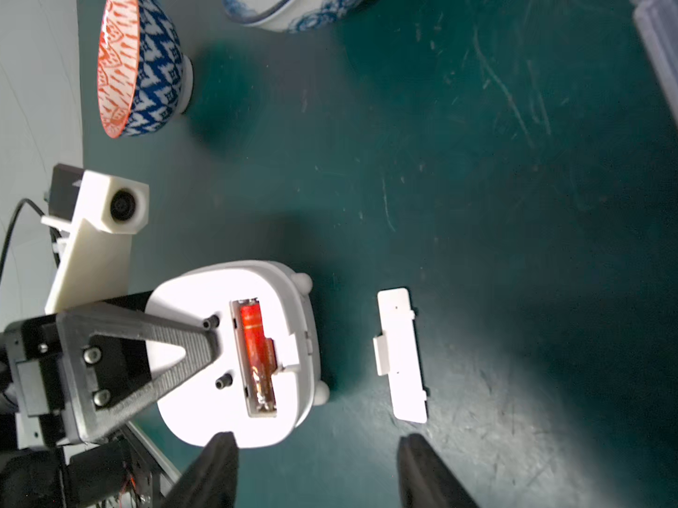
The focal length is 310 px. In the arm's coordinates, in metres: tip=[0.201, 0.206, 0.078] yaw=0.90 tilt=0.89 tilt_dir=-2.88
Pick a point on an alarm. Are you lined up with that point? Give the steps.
Alarm: pixel (191, 412)
Where the gripper would land if it went straight down: (418, 394)
Error right in the image ≈ -0.100 m
Error up in the image ≈ -0.019 m
Image right, in the arm's axes = (cos(yaw), sin(yaw)) = (cos(0.90), sin(0.90)) = (0.622, 0.783)
Image up, in the arm's axes = (-sin(yaw), cos(yaw)) = (-0.783, 0.622)
Move = error right × image right + error up × image up = -0.100 × (0.622, 0.783) + (-0.019) × (-0.783, 0.622) = (-0.047, -0.090) m
Goal = tip + move = (0.201, 0.206) + (-0.047, -0.090) = (0.154, 0.116) m
Length of the move = √((-0.047)² + (-0.090)²) = 0.102 m
Lined up (within 0.02 m)? 0.102 ≥ 0.02, so no
